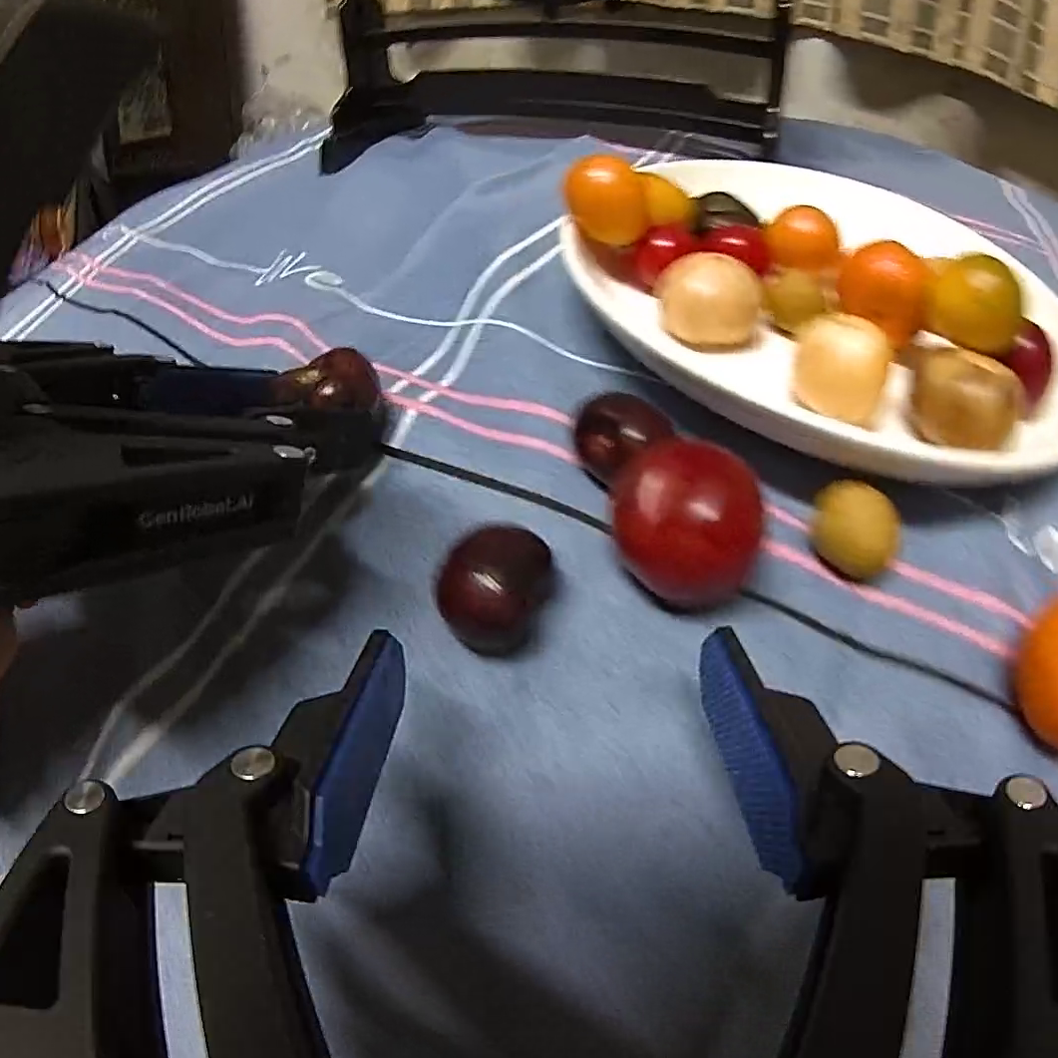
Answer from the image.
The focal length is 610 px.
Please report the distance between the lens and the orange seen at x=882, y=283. 20.5 cm.
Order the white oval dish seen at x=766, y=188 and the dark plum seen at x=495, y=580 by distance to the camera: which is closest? The dark plum.
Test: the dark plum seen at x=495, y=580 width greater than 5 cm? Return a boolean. False
